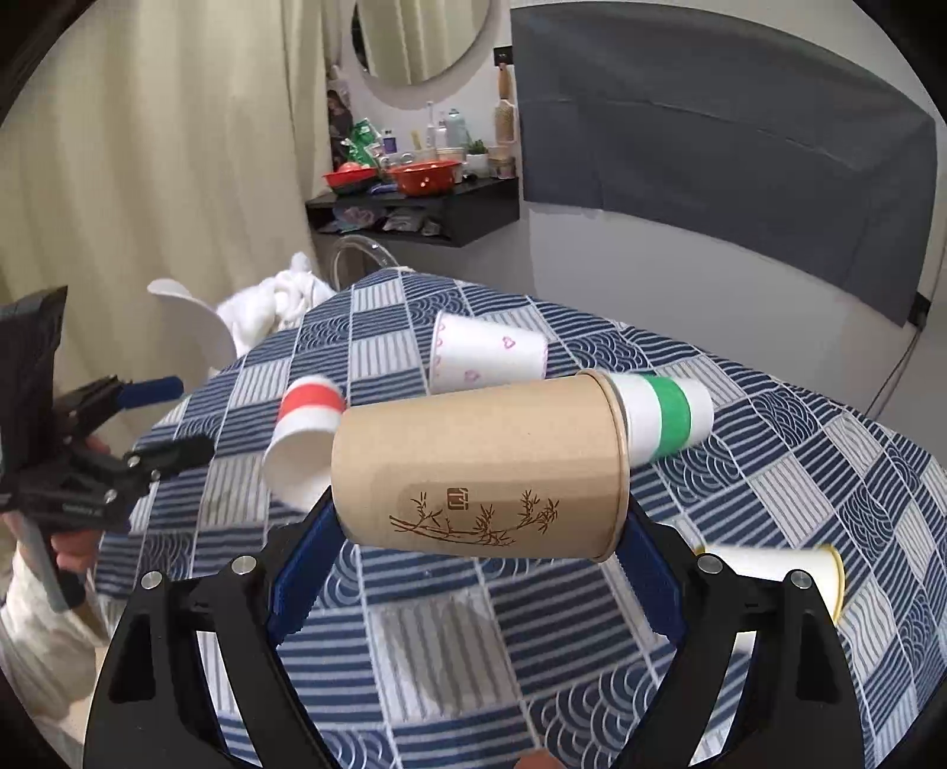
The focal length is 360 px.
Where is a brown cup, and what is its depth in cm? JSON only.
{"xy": [514, 471], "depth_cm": 9.5}
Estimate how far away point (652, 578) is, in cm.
7.2
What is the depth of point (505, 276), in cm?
114.5
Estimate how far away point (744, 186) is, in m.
0.546
